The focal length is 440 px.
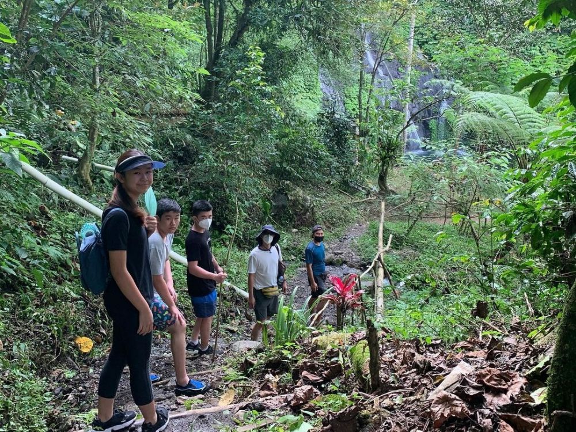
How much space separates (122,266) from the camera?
2576 millimetres

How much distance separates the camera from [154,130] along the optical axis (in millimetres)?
9812

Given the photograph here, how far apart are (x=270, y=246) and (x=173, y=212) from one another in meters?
1.70

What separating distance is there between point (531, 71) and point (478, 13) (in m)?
6.01

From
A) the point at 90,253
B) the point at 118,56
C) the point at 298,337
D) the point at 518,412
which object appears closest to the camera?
the point at 518,412

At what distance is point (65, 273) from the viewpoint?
17.4 ft

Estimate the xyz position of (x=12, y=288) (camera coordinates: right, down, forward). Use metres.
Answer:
(-2.89, 0.76, 4.60)

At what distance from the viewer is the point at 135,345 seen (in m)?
2.75

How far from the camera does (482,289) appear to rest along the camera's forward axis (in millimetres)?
4719

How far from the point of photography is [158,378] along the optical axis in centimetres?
425

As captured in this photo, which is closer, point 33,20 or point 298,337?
point 298,337

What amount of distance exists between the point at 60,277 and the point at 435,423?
4.63 metres

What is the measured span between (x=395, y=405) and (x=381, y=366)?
61 cm

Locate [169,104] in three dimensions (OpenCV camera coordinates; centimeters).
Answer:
(-216, -203, 797)

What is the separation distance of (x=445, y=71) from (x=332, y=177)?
650cm

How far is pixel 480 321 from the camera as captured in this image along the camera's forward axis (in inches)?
142

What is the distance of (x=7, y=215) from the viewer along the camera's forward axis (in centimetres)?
475

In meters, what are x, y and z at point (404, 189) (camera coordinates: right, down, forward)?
(4.01, -0.92, 15.05)

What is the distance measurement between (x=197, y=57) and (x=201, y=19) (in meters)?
1.89

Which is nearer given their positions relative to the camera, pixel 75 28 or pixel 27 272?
pixel 27 272

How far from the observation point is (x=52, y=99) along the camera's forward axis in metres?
5.54

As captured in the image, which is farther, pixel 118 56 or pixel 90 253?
pixel 118 56

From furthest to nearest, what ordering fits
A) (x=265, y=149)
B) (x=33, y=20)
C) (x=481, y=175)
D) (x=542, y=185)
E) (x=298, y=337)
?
(x=265, y=149) → (x=481, y=175) → (x=33, y=20) → (x=298, y=337) → (x=542, y=185)
